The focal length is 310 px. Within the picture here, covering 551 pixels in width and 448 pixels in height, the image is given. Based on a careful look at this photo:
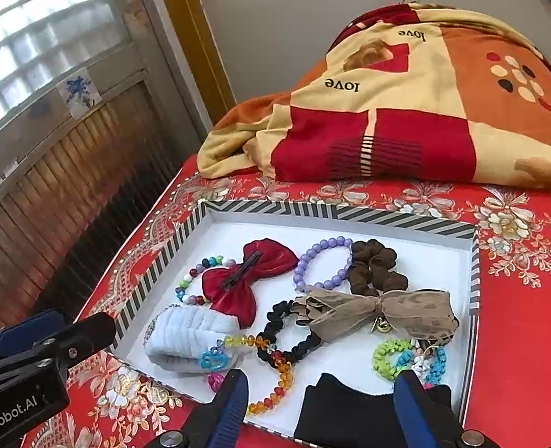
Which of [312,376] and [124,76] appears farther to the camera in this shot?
[124,76]

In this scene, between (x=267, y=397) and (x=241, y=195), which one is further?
(x=241, y=195)

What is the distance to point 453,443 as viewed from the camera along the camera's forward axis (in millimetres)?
55

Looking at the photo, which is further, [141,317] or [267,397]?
[141,317]

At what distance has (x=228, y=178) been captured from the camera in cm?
51.9

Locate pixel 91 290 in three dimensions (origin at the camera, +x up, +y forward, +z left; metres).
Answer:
(-0.105, 0.523, 0.357)

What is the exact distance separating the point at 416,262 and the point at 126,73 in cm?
65.2

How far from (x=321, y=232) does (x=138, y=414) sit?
27.4cm

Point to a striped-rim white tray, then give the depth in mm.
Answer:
(149,282), 338 mm

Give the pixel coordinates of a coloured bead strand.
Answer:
[277, 389]

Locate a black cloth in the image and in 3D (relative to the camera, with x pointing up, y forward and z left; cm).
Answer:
[354, 420], at (-12.4, 16.8, -4.9)

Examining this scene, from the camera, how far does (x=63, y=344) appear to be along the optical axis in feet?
0.372

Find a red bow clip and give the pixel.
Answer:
[241, 277]

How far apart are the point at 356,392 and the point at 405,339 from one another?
0.067 metres

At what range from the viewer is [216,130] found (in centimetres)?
53.7

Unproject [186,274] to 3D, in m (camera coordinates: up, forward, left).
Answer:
(-0.055, 0.353, 0.104)

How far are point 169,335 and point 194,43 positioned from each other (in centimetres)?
73.1

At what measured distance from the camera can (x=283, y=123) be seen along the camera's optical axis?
475 millimetres

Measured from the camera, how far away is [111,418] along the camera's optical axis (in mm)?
246

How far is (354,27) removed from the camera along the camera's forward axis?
1.862 feet

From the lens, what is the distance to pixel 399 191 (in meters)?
0.376
